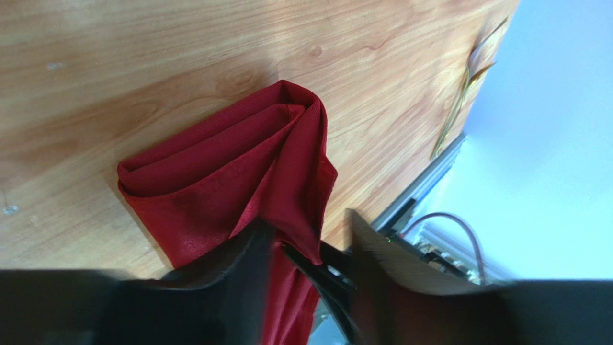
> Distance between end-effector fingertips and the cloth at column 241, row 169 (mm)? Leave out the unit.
40
